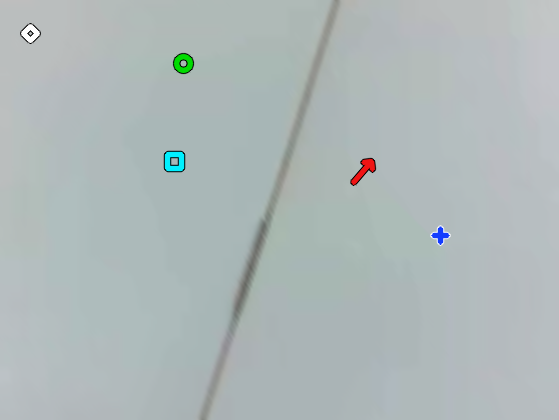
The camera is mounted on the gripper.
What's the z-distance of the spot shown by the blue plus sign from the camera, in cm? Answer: 41.9
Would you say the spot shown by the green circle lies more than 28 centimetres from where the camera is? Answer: Yes.
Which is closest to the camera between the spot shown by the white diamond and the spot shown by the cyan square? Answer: spot shown by the cyan square
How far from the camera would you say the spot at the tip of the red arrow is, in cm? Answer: 44.7
